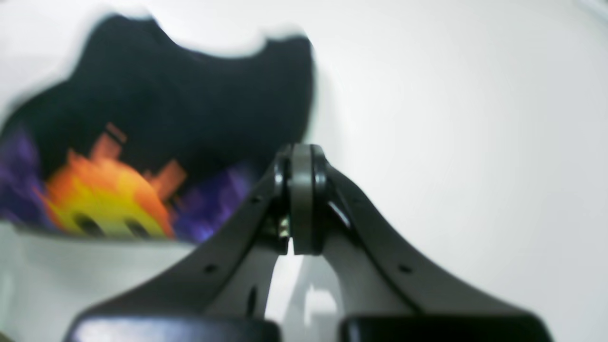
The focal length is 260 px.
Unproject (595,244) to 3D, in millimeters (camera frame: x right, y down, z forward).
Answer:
(291, 73, 254)

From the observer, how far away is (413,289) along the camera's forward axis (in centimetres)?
5.2

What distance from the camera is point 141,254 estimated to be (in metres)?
0.223

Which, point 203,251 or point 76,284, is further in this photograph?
point 76,284

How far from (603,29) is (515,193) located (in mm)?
322

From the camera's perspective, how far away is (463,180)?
0.869 ft

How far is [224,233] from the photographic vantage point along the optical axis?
0.072 metres

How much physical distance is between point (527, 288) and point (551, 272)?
0.102 ft

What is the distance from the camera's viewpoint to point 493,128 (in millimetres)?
289

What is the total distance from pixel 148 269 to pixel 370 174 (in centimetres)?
21.8

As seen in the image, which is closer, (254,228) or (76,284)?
(254,228)

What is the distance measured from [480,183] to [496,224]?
42 mm

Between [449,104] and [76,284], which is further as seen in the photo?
[449,104]

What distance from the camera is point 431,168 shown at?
26.7 centimetres

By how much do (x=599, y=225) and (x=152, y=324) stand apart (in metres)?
0.395

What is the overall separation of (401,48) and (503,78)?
0.423ft

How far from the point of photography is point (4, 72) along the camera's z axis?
0.269 metres

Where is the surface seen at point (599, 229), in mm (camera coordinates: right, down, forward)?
(301, 60, 260)

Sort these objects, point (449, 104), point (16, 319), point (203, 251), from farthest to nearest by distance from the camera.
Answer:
point (449, 104) > point (16, 319) > point (203, 251)

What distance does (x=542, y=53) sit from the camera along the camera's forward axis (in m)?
0.333

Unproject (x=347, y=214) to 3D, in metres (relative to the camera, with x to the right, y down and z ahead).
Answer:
(0.013, 0.013, 0.080)

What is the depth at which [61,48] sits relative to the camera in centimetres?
28.5

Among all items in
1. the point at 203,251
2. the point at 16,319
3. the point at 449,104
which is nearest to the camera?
the point at 203,251
